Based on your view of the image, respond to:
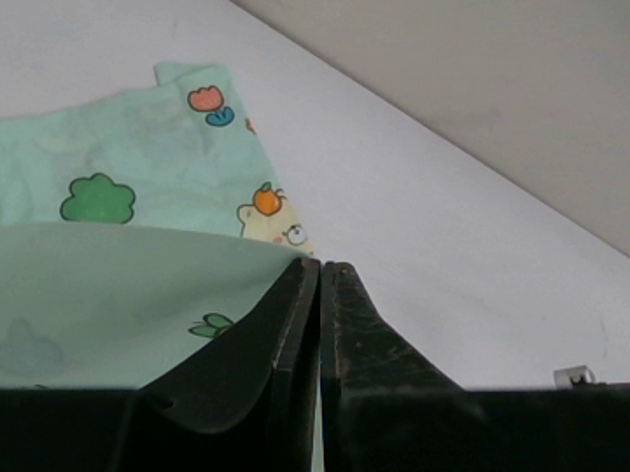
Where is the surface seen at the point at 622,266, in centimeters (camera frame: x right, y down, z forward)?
(36.9, 3.7, 80.7)

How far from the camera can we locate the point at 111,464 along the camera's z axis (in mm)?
37

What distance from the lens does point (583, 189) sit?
2.435 ft

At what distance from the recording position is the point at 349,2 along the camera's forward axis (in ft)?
1.960

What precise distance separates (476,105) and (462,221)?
116mm

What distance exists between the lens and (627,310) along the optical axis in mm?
779

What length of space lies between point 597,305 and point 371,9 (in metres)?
0.412

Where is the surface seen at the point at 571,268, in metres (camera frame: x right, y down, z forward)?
(0.285, 0.036, 0.749)

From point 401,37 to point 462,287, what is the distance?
24.0 cm

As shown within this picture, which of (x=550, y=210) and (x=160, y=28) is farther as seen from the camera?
(x=550, y=210)

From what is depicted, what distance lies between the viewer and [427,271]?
626mm

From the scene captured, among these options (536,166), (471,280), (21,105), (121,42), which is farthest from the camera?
(536,166)

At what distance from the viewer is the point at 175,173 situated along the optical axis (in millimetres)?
523

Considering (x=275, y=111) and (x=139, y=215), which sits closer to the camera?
(x=139, y=215)

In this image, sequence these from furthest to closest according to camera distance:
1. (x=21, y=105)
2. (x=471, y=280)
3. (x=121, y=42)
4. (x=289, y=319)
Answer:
(x=471, y=280)
(x=121, y=42)
(x=21, y=105)
(x=289, y=319)

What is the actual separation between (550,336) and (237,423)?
675 millimetres

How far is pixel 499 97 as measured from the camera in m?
0.653

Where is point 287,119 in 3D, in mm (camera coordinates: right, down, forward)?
(-23, -103, 604)

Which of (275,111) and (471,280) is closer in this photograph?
(275,111)

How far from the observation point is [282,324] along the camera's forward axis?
105 millimetres

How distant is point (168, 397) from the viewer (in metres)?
0.077

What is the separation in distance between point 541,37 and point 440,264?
224 millimetres
